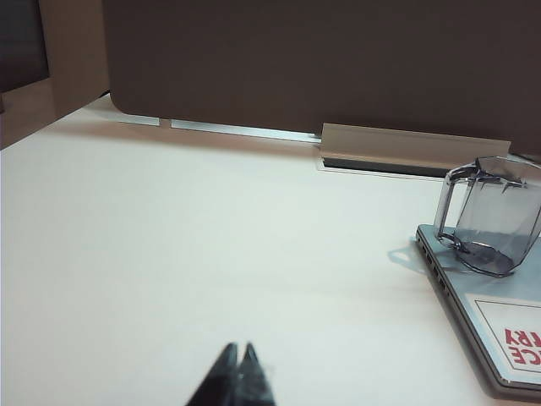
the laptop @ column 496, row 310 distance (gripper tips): 0.326m
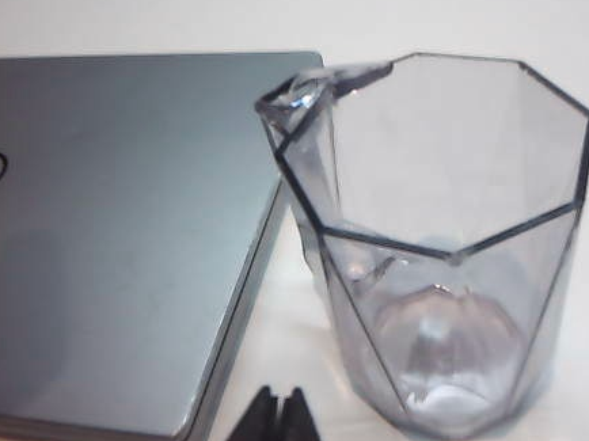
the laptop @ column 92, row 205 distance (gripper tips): 0.212m
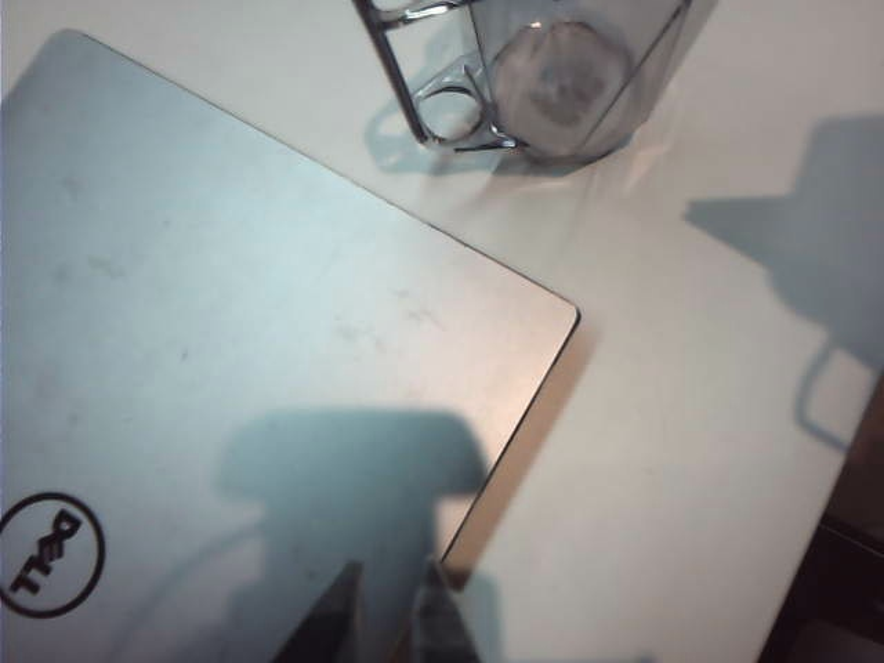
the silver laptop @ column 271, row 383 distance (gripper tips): 0.131m
